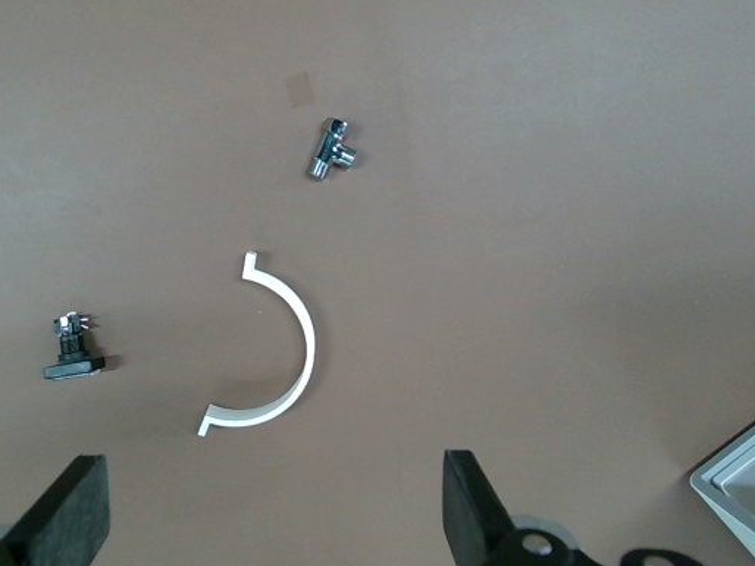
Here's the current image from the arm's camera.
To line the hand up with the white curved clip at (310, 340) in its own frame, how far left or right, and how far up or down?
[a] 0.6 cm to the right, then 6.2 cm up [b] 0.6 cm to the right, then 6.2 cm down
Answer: b
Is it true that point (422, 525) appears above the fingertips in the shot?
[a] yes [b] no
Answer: b
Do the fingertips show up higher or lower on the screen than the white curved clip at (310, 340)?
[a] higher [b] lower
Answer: b
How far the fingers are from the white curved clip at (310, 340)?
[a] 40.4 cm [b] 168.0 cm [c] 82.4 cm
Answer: a
